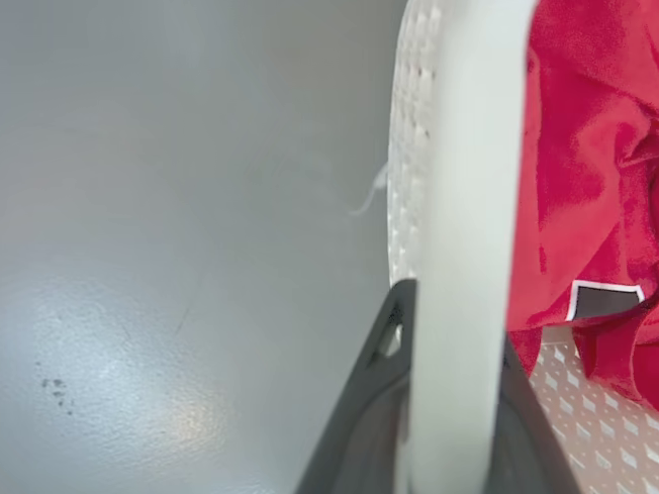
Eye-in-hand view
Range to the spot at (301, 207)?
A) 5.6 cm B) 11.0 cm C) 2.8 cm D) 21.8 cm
D
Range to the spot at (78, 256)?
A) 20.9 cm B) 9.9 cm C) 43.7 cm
A
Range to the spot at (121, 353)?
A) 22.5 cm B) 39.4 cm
A
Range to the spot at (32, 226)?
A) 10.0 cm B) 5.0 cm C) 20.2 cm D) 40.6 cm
C
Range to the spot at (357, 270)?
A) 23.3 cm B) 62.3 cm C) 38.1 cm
A
